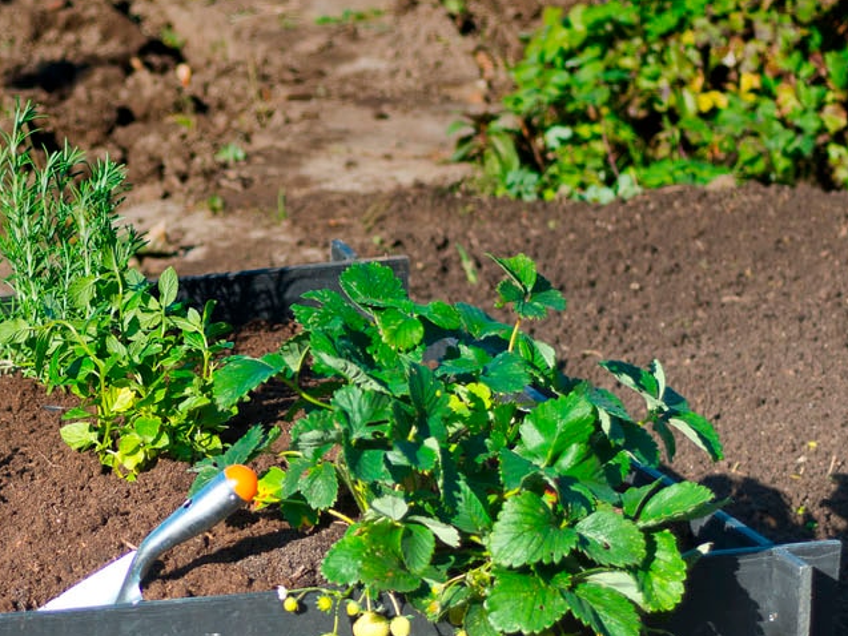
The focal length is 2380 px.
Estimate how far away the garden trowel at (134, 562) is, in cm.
302.0
